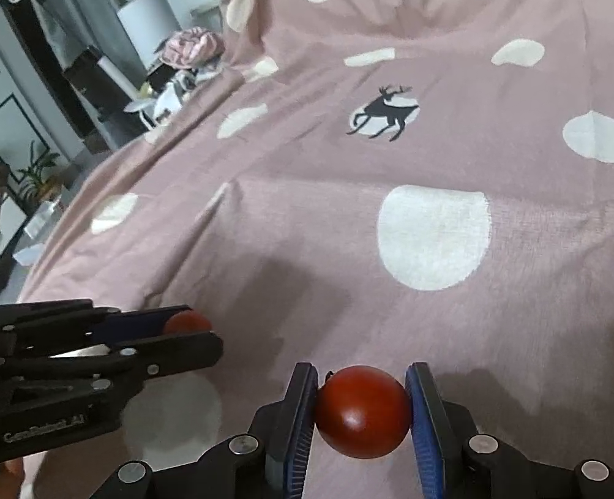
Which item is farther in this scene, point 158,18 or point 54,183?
point 54,183

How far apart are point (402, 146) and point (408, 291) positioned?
0.14m

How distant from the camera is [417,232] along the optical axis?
0.683 ft

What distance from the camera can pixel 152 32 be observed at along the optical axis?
948 mm

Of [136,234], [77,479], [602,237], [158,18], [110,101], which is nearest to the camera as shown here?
[602,237]

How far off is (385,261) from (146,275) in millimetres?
210

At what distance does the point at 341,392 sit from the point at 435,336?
94 millimetres

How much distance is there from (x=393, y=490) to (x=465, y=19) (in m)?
0.51

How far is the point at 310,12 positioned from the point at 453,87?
0.30 m

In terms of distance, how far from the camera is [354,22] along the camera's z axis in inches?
18.97

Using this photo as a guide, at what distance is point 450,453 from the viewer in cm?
6.9

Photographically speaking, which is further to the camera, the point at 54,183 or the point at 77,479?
the point at 54,183

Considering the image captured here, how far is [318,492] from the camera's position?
14.6 centimetres

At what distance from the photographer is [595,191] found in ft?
0.64

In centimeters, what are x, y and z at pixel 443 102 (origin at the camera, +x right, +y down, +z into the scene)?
(12.5, -14.2, 32.4)

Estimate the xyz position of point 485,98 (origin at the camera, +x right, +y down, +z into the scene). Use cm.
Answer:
(16.2, -14.5, 30.7)

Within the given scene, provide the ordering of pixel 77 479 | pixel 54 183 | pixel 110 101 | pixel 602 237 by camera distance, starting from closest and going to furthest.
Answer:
pixel 602 237
pixel 77 479
pixel 110 101
pixel 54 183

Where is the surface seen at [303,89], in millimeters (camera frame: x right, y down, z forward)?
(-9, -200, 443)

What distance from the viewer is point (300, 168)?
291 mm

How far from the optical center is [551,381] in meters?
0.12

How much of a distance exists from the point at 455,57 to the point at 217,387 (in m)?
0.43

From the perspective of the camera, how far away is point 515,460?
6.2 cm

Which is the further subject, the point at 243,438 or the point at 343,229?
the point at 343,229
